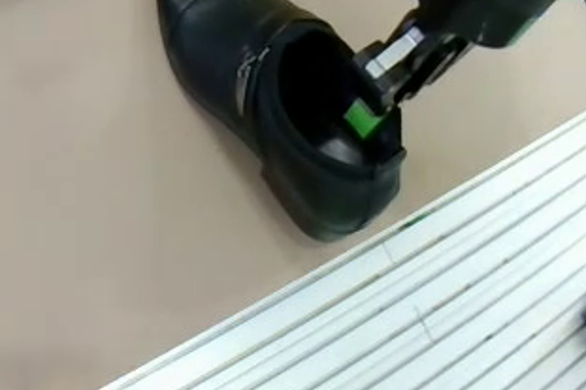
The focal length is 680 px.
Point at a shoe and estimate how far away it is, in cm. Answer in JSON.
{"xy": [260, 63], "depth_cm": 42.5}
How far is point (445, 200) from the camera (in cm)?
70.0
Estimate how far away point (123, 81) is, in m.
0.498
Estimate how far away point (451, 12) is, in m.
0.314
